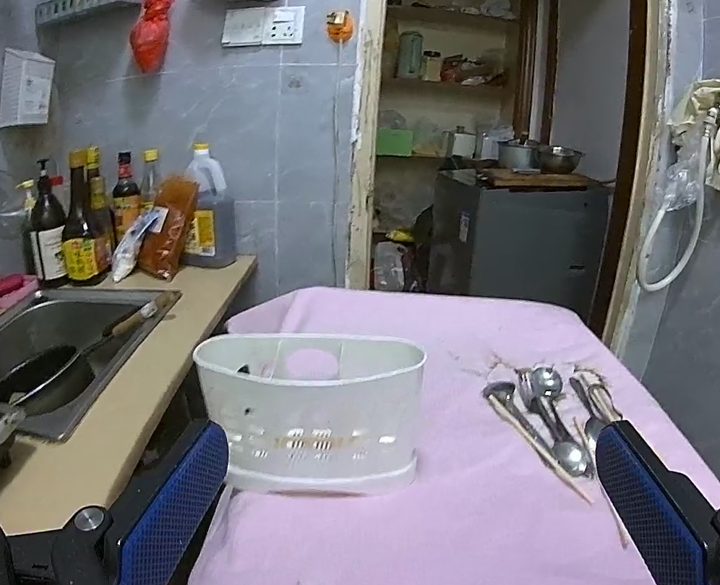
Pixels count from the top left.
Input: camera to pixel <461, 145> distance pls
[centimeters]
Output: approximately 207.9 centimeters
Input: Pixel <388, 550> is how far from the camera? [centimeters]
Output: approximately 30.7 centimeters
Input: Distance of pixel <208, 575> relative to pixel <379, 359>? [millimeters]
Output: approximately 232 millimeters
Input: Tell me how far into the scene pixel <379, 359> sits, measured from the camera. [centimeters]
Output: approximately 38.3 centimeters
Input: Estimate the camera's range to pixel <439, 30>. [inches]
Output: approximately 78.4 inches
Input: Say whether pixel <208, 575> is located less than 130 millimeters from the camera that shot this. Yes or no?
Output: no
